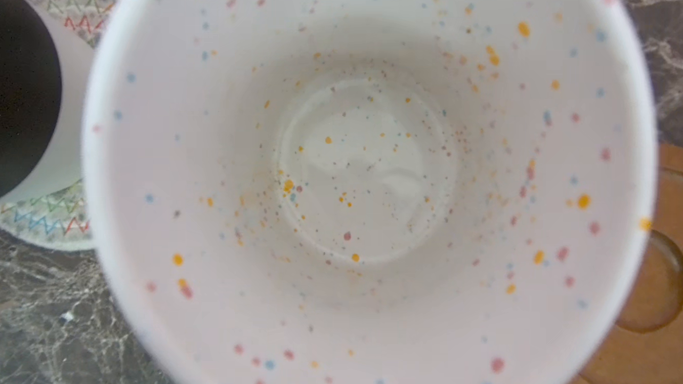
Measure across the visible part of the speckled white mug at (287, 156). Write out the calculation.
Real size ≈ 8.7 cm
Edges: (84, 156), (655, 156)
Apparent size = 655 − 84 = 571 px
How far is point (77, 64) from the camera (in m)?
0.129
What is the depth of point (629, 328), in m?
0.145
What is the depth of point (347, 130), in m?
0.140
